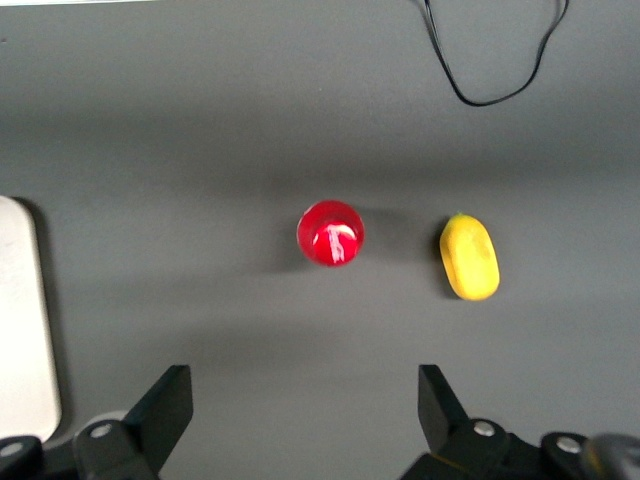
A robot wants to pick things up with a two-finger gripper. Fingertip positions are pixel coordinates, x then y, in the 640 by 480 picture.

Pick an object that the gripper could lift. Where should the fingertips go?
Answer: [[427, 263], [500, 257]]

